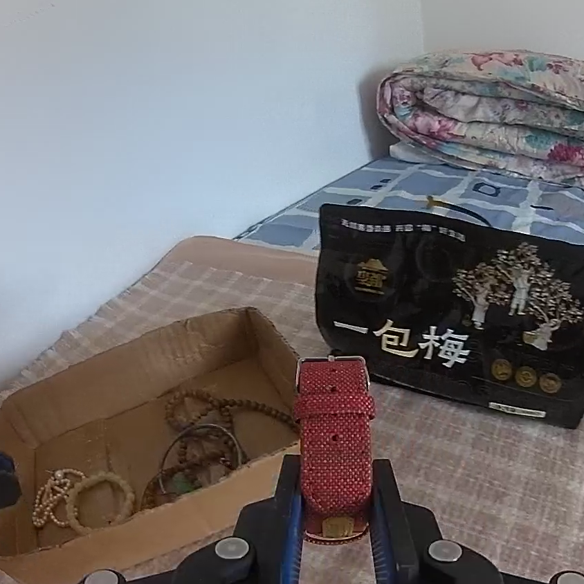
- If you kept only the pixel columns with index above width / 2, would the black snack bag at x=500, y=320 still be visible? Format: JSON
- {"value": "yes"}
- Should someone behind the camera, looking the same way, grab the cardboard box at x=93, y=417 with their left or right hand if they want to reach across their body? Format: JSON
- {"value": "right"}
